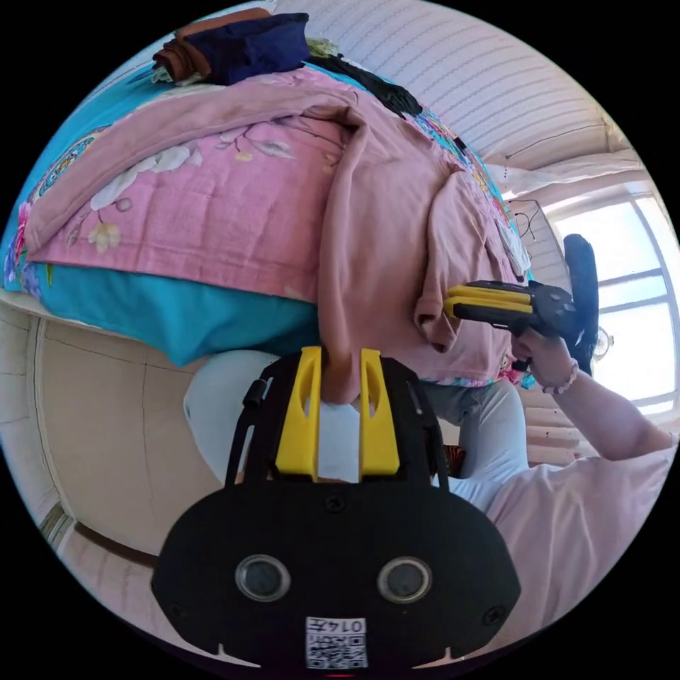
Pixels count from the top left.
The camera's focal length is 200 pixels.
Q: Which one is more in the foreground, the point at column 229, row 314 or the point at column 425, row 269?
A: the point at column 229, row 314
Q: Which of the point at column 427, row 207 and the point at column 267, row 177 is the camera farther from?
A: the point at column 427, row 207
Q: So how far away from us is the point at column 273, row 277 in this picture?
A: 18.1 centimetres
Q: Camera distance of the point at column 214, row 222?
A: 14.2 centimetres
